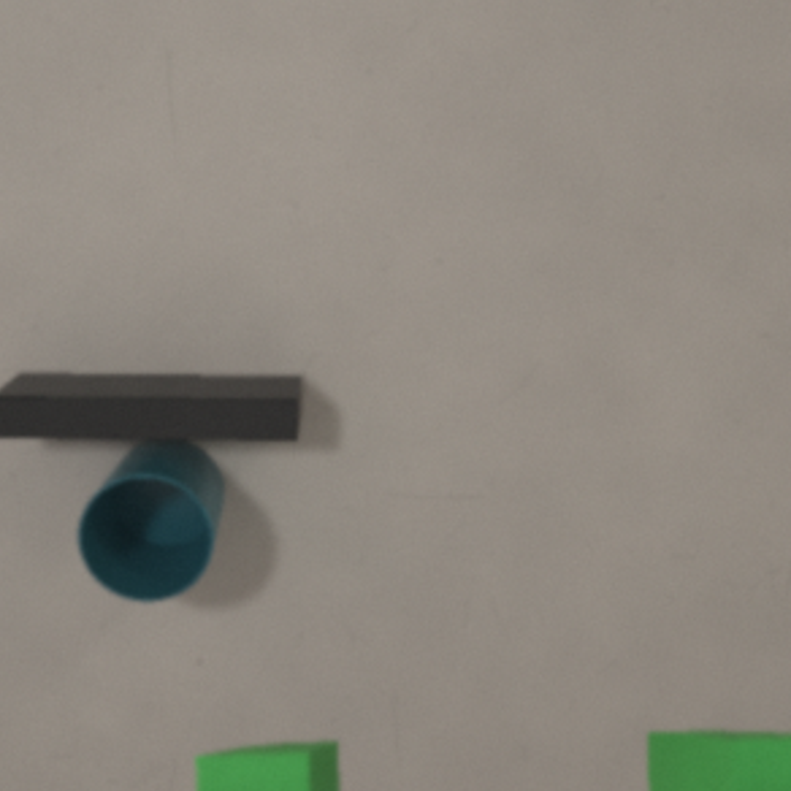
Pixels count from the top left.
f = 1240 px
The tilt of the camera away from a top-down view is 14°.
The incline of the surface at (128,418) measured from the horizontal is 0°.
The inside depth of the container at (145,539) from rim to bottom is 1.7 inches.
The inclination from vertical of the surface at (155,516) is 90°.
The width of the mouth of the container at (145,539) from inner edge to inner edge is 1.5 inches.
